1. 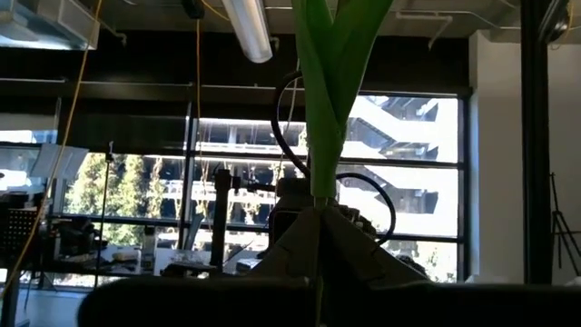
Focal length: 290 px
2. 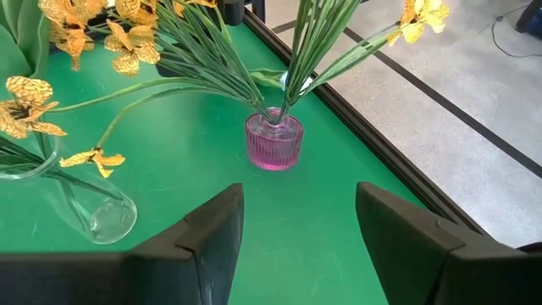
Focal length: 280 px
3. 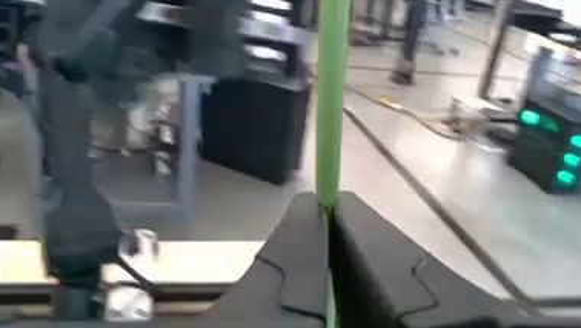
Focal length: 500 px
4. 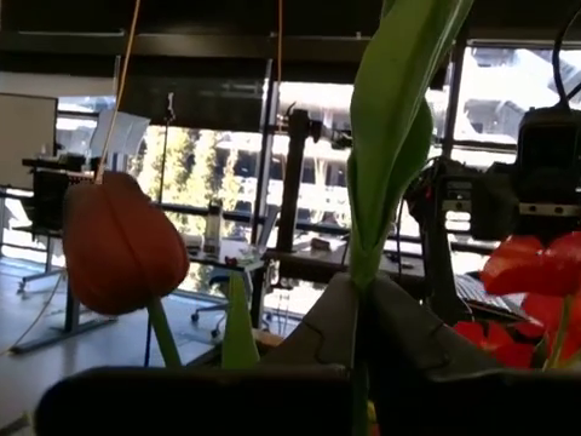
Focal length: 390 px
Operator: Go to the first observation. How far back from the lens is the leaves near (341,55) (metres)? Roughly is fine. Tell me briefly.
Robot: Approximately 0.1 m.
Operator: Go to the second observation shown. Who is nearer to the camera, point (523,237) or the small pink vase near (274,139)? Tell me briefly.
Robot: The small pink vase near (274,139), I think.
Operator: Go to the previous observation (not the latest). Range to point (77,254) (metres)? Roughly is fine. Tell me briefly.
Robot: The camera is 0.5 m from point (77,254).
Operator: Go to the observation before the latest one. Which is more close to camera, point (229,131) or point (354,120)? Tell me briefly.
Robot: Point (229,131) is closer.
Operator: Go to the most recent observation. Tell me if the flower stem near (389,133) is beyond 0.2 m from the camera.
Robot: No
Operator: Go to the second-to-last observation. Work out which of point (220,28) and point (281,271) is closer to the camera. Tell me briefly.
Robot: Point (281,271), by the look of it.
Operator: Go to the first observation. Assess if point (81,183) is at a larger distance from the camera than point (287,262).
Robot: Yes
